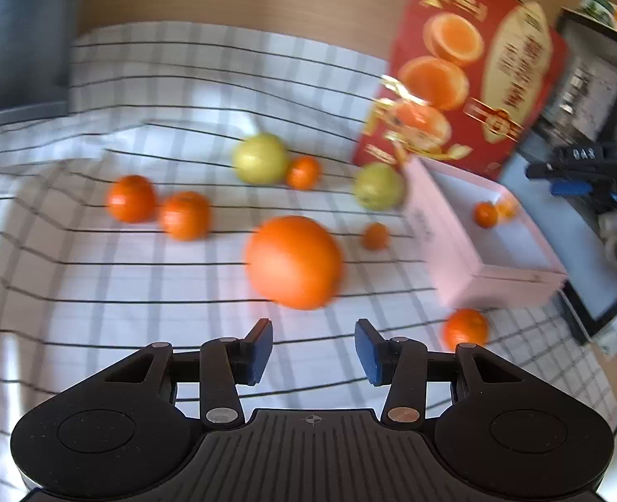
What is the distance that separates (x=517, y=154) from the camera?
1.402ft

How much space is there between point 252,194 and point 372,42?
284 millimetres

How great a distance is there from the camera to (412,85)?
343mm

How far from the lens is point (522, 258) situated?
0.380 meters

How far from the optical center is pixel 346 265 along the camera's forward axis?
0.292 m

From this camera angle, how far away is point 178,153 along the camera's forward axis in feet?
1.046

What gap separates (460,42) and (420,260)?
0.286 m

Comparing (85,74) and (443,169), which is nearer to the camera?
(85,74)

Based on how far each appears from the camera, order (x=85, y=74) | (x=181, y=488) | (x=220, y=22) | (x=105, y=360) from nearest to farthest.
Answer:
(x=181, y=488), (x=105, y=360), (x=85, y=74), (x=220, y=22)

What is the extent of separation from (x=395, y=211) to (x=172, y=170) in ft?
0.914

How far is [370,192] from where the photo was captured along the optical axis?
336 millimetres

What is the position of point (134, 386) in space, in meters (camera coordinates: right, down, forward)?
(-0.044, 0.034, 0.064)

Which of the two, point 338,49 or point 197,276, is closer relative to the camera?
point 197,276

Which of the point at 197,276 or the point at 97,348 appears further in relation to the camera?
the point at 197,276

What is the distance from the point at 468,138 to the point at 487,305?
0.762 ft

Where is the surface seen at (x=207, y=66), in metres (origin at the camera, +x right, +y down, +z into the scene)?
(-0.134, -0.244, 0.340)

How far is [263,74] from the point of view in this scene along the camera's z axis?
0.368 meters

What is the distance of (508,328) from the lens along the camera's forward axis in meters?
0.291

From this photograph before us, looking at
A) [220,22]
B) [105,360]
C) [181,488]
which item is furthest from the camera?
[220,22]

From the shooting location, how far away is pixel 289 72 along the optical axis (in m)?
0.374

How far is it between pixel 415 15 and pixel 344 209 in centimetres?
27.1

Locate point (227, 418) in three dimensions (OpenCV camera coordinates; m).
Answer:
(-0.018, 0.037, 0.060)

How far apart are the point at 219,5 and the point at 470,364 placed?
0.431m
